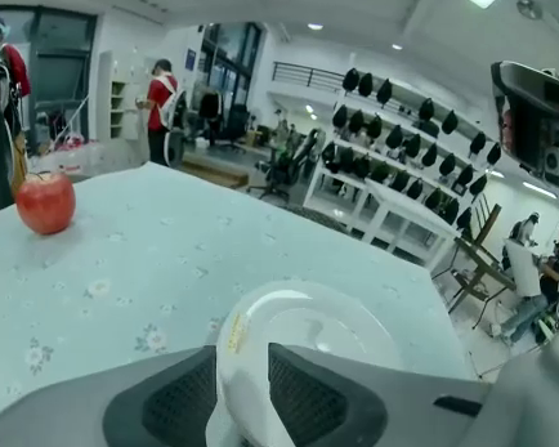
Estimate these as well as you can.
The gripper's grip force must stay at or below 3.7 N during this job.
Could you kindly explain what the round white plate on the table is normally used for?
A plate is normally used for serving and holding food.

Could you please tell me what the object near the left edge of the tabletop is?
It is a red apple.

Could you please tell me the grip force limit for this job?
3.7 N

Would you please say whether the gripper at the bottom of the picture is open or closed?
It is open.

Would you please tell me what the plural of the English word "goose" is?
The plural of "goose" is "geese".

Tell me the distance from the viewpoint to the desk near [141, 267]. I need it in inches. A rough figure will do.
6 inches.

